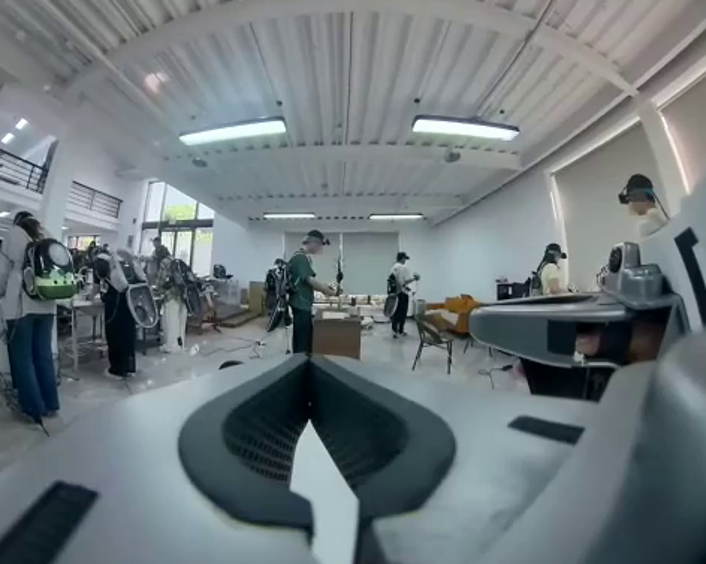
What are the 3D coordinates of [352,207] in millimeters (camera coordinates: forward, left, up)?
(4771, -13, 1620)

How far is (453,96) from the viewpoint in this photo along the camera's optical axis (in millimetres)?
1783

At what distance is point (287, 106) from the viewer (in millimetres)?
1848

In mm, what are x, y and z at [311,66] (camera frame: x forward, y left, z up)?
(1372, 272, 1801)

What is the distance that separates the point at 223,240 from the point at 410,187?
443.7cm

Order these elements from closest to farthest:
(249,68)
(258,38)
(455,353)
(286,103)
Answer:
(258,38)
(249,68)
(286,103)
(455,353)

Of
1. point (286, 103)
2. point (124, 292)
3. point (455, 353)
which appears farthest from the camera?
point (455, 353)

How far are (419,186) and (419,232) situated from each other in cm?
163.0

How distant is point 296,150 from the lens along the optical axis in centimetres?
265.1

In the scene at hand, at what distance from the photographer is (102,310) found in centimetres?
150.7

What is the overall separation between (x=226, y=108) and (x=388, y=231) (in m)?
4.197

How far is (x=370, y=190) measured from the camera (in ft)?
14.484

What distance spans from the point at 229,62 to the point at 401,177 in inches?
127.03

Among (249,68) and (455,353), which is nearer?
(249,68)

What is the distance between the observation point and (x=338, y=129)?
2.324 metres

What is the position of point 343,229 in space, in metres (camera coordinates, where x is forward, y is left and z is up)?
(5.091, 0.206, 1.192)

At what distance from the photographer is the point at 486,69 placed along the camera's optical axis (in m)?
1.391

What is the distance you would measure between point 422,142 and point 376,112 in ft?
2.986

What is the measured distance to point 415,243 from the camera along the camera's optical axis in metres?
5.635

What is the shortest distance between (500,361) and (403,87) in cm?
359.3

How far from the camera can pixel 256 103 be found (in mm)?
1728

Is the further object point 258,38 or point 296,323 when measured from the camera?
point 296,323

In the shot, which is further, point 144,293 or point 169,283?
point 169,283
